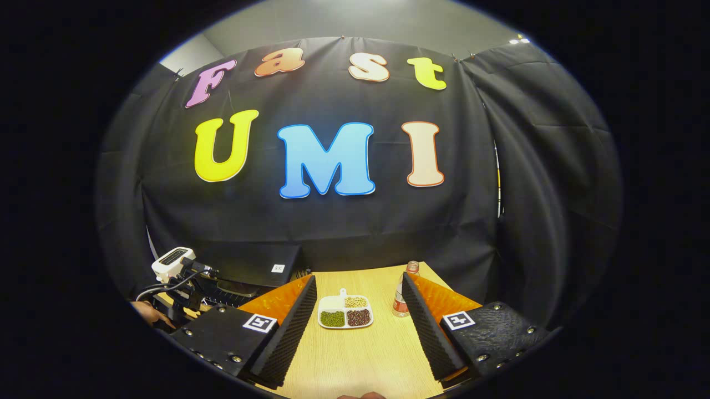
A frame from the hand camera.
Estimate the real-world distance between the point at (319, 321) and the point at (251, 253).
30.6 centimetres or so.
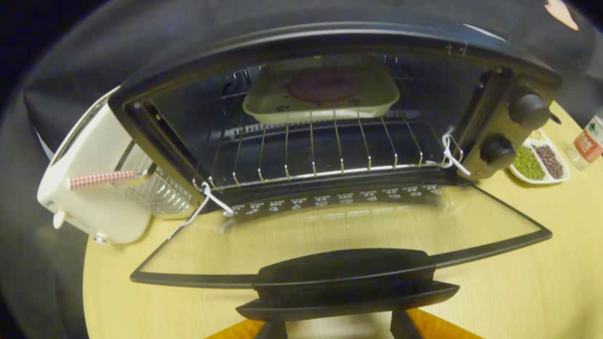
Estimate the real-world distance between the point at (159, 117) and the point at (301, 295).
17.1 centimetres or so.
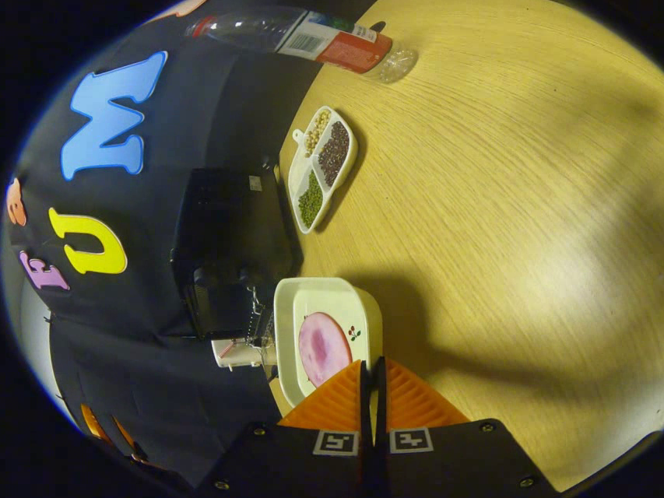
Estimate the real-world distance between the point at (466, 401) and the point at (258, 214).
37.8 centimetres or so.
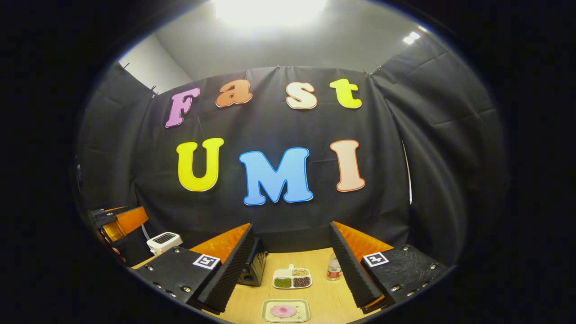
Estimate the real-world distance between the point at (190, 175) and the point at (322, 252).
86.6 centimetres or so.
